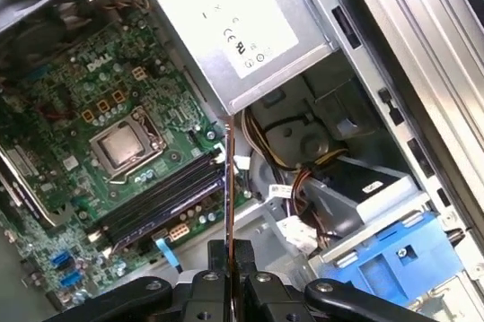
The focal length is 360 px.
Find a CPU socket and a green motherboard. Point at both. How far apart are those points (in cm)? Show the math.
CPU socket: at (127, 144), depth: about 36.1 cm
Green motherboard: at (105, 122), depth: about 36.2 cm
Difference in the image plane: about 3.2 cm
Depth difference = 36.2 - 36.1 = 0.1 cm
Distance = sqrt(difference in the image plane^2 + depth difference^2) = sqrt(3.2^2 + 0.1^2) = 3.2 cm
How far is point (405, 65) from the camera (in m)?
0.207
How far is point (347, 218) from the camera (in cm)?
25.8
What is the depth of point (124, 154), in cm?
36.2
